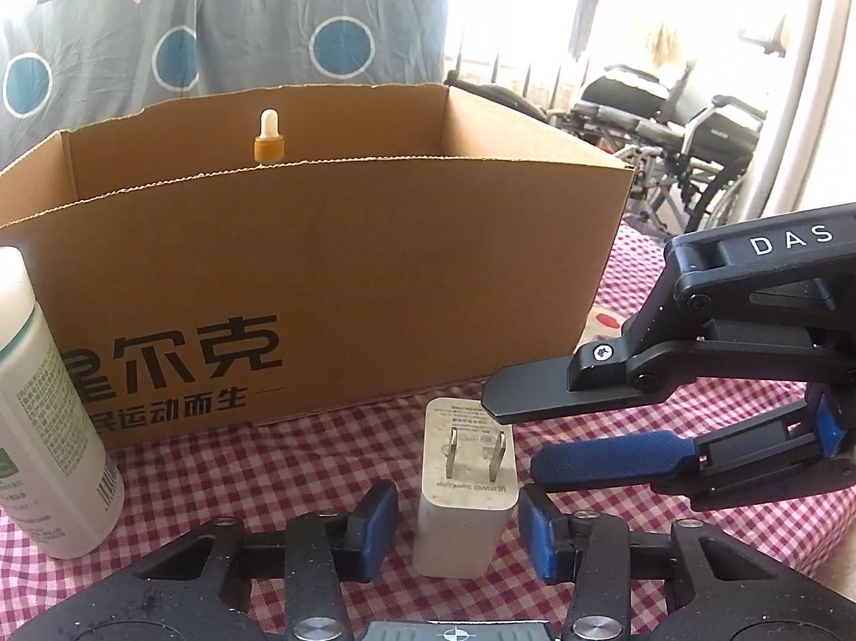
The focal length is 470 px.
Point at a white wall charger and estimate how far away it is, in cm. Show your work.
Position in the image: (462, 503)
Opposite edges: (420, 485), (517, 494)
Size in the image = √((517 − 420)² + (494 − 485)²) = 97 px
Real size ≈ 2.6 cm
Depth = focal length × real size / size in the image = 470 × 2.6 / 97 = 12.6 cm
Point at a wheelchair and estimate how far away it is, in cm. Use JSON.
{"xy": [676, 132], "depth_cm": 101.2}
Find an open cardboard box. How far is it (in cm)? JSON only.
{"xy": [331, 283], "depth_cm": 16.1}
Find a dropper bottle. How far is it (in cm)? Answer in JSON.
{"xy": [268, 138], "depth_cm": 25.5}
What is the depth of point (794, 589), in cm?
6.0
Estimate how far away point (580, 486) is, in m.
0.157
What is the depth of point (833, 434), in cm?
10.6
